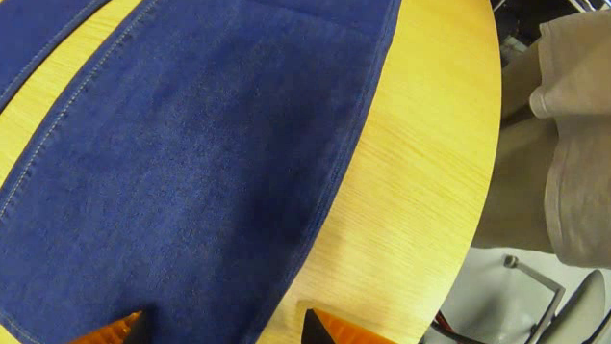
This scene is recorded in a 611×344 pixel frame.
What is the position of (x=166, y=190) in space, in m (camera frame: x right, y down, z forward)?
(-0.070, 0.010, 0.144)

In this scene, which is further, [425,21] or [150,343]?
[425,21]

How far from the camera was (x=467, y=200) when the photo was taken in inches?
6.95

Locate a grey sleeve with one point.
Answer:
[607, 161]

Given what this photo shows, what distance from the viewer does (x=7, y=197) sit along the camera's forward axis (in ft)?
0.407

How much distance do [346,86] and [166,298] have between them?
0.549 feet

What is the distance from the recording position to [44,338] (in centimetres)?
10.5

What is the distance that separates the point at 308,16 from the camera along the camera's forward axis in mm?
194

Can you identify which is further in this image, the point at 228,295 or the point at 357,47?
the point at 357,47

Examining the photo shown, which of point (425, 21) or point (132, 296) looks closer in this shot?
point (132, 296)

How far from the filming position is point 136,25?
0.174 metres

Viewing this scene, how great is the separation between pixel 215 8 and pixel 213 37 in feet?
0.116

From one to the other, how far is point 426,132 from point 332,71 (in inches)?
2.78

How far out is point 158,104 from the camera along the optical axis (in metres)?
0.157

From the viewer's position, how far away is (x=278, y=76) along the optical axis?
175 mm

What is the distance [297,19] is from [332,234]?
0.160 metres

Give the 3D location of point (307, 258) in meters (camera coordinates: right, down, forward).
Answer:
(0.002, 0.049, 0.150)

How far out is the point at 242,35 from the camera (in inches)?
7.11
